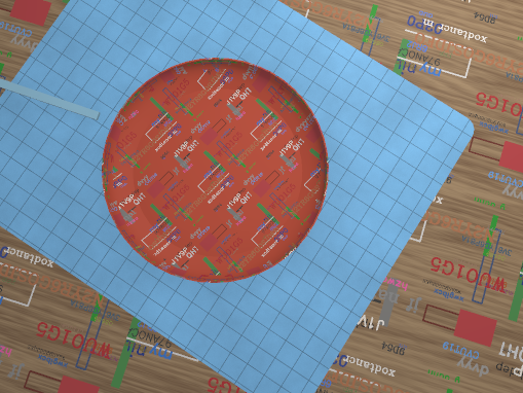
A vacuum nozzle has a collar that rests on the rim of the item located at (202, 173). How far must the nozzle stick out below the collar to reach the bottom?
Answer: about 2 cm
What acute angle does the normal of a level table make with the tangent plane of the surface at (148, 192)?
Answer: about 90°
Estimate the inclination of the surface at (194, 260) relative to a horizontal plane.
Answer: about 26°
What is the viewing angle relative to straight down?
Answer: about 5°
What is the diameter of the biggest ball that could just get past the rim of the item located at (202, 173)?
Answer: about 22 cm
